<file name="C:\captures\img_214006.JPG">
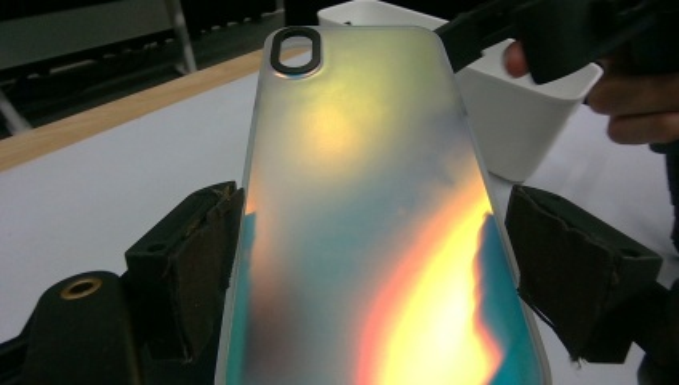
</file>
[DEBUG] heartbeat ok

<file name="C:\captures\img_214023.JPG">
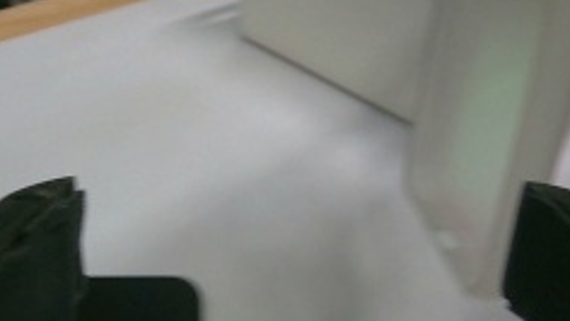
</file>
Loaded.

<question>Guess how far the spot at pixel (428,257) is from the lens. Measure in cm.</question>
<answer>28.3cm.</answer>
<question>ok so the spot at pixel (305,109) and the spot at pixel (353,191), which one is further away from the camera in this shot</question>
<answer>The spot at pixel (305,109).</answer>
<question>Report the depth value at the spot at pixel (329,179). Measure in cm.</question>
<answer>32.2cm.</answer>
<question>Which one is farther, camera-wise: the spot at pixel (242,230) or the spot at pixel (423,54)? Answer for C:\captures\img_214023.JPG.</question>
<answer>The spot at pixel (423,54).</answer>
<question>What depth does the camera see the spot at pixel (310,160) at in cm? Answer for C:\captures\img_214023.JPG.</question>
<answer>33.4cm.</answer>
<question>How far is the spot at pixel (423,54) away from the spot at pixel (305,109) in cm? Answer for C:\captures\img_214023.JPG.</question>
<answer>8.7cm.</answer>
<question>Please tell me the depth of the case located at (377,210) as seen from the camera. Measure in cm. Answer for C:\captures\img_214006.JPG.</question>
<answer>8.8cm.</answer>
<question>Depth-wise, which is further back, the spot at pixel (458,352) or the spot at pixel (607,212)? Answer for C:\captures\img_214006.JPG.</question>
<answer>The spot at pixel (607,212).</answer>
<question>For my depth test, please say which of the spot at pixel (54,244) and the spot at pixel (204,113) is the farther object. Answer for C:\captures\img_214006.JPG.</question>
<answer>The spot at pixel (204,113).</answer>
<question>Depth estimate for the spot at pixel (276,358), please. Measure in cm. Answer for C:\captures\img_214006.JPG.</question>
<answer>7.2cm.</answer>
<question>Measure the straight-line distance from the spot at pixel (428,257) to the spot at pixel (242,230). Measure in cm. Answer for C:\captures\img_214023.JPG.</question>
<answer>10.0cm.</answer>
